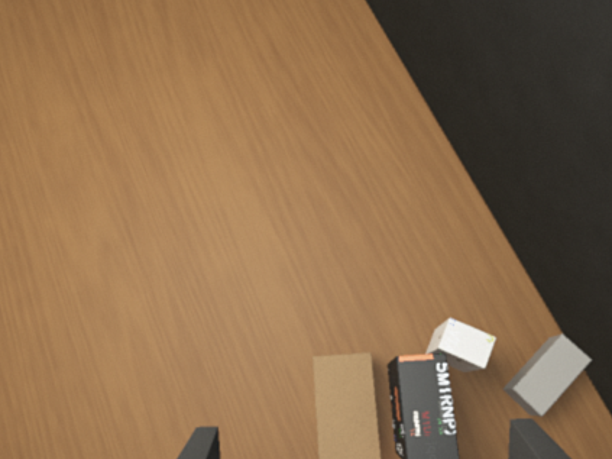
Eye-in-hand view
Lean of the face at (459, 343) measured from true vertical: 90 degrees
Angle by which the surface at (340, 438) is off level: 0 degrees
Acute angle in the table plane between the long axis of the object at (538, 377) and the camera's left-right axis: 44 degrees
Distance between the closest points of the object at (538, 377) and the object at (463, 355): 3.6 cm
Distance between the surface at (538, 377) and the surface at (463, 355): 8.5 cm
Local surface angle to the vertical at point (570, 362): 90 degrees
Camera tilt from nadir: 19 degrees
